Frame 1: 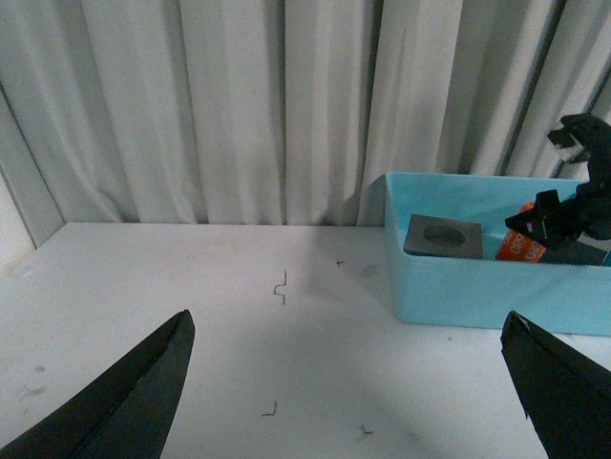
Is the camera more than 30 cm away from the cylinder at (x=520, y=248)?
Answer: yep
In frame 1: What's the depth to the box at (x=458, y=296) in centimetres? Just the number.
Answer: 42.6
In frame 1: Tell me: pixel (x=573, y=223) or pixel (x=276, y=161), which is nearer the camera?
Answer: pixel (x=573, y=223)
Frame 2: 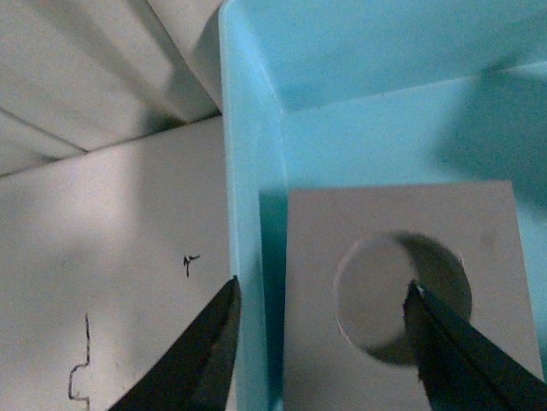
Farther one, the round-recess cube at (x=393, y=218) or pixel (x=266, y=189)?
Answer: pixel (x=266, y=189)
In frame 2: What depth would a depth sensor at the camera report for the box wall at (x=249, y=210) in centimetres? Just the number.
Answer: 15.8
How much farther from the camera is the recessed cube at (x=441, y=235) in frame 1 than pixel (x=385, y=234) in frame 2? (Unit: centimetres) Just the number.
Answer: 33.4
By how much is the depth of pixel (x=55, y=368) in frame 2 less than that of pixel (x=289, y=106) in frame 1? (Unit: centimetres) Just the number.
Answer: 28.4
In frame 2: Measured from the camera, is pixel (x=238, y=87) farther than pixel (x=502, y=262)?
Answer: yep
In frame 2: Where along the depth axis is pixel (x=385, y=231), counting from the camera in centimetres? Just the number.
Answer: 14.8
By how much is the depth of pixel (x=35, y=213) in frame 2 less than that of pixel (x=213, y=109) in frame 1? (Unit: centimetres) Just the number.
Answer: 23.7
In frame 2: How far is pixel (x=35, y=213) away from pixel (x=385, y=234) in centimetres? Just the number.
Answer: 28.1
